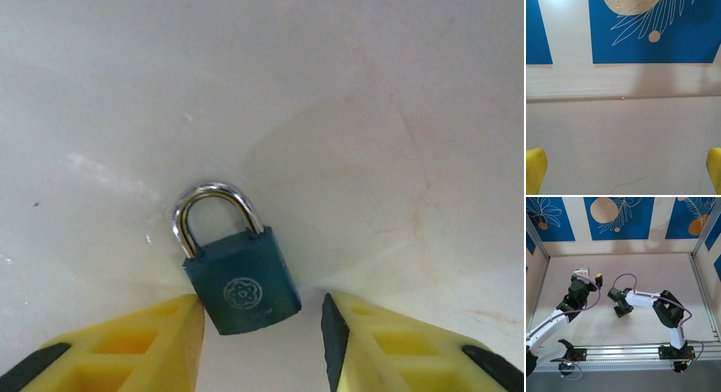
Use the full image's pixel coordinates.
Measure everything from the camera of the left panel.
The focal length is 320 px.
On the wrist cam picture, the small padlock at (241, 286) is away from where the fingers aim, vertically, by 12 millimetres up.
In the left-right direction, the small padlock at (241, 286) is displaced from the claw by 6 millimetres left.
